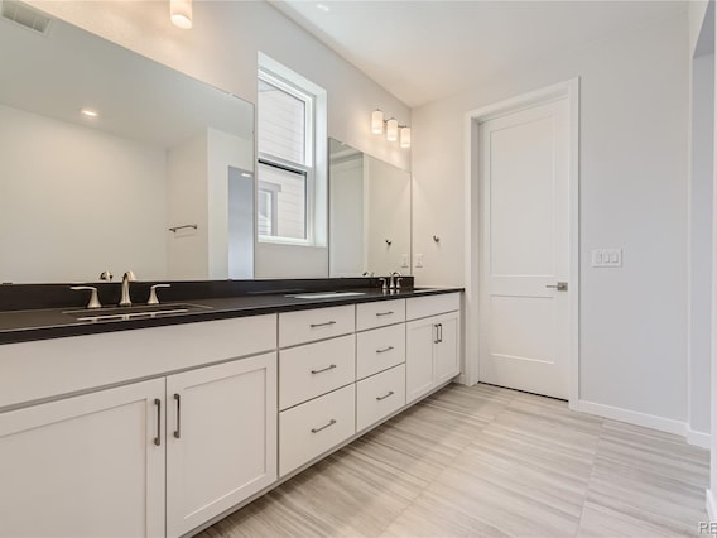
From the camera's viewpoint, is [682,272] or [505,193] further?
[505,193]

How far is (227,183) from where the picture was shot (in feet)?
6.14

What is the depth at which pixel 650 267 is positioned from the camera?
2.03 metres

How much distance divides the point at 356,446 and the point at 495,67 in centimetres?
285

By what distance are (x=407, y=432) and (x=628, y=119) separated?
8.00ft

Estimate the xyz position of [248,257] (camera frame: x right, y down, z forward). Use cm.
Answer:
(-62, -7, 198)

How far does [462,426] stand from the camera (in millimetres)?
2130

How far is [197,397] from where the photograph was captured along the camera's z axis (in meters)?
1.19

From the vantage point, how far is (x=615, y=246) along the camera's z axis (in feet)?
7.07

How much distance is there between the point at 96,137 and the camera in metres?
1.50

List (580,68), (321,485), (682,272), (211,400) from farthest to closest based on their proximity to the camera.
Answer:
(580,68), (682,272), (321,485), (211,400)

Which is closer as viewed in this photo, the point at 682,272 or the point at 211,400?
the point at 211,400

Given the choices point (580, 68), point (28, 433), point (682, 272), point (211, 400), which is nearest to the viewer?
point (28, 433)

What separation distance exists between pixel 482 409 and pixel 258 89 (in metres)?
2.56

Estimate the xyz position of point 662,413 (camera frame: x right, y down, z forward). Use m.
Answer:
(1.87, 0.89, 2.00)

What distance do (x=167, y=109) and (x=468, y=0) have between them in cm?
175

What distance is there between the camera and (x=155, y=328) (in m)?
1.10

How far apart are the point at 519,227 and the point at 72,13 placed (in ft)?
9.32

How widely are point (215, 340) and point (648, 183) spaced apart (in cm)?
258

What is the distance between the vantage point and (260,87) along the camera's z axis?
219 cm

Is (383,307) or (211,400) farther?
(383,307)

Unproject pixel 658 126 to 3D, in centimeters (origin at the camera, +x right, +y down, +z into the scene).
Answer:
(185, -87, 200)

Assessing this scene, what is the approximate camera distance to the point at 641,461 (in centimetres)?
168
